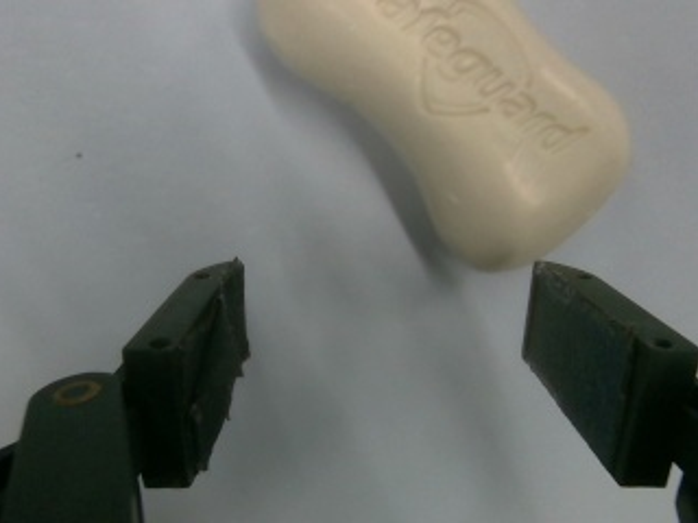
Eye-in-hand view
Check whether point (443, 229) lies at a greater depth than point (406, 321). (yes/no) no
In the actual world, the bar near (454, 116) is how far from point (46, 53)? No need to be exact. Best guess: 10 centimetres.
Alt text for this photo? A beige bar of Safeguard soap lies on a pale surface beyond the open jaws of a dark gripper.
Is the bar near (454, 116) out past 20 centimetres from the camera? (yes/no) no
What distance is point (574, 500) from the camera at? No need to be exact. That's 16 centimetres.
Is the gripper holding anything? No, its jaws are open with nothing between them.
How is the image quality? The image is somewhat soft and grainy, with muted, diffuse lighting.
